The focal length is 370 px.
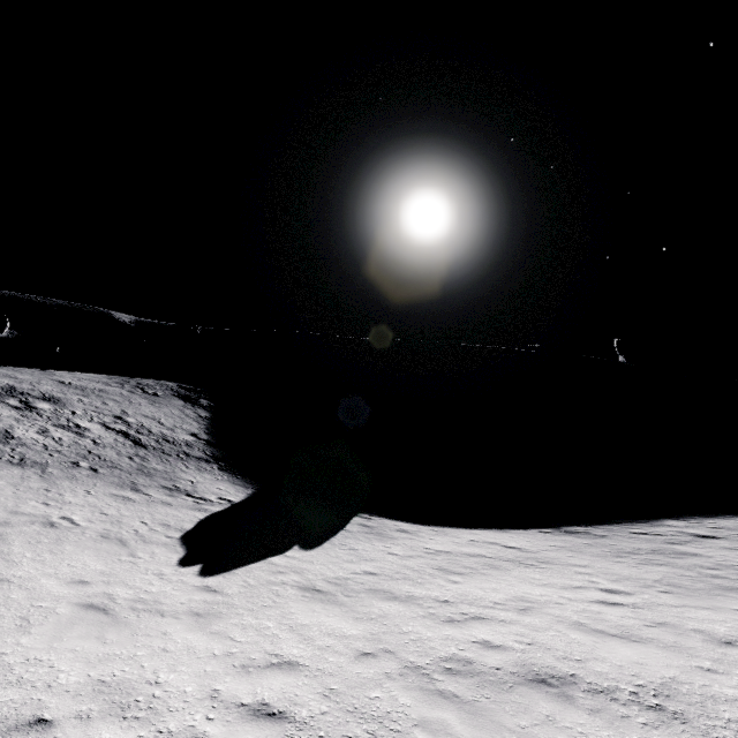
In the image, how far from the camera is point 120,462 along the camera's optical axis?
17031 millimetres

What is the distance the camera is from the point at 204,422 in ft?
91.9

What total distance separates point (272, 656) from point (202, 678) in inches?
42.1

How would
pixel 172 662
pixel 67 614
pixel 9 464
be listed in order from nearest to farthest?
pixel 172 662, pixel 67 614, pixel 9 464

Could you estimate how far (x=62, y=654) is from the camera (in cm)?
514

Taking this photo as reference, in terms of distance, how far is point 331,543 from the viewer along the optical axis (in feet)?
40.6

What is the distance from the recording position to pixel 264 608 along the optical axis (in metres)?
7.43

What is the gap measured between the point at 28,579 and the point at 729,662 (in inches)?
503

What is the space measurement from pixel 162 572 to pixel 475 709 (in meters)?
7.13

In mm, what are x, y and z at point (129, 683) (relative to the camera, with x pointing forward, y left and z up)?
(4730, 3067, -4028)

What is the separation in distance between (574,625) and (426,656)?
11.7 feet

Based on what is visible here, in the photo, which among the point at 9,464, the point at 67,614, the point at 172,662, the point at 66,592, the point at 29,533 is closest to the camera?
the point at 172,662

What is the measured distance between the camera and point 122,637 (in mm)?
5809

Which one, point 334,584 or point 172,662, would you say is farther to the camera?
point 334,584

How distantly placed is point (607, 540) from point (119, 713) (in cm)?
1609

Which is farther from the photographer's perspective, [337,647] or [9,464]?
[9,464]

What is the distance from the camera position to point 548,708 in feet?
16.4

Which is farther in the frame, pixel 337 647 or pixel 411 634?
pixel 411 634

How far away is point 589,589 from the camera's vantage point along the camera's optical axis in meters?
9.66

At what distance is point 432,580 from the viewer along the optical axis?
32.3 feet

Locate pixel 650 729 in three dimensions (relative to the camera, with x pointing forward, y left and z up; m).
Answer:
(4.67, -3.57, -4.56)

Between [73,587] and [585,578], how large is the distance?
1248 centimetres

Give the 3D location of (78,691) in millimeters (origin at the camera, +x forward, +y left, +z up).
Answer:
(4453, 3500, -3890)
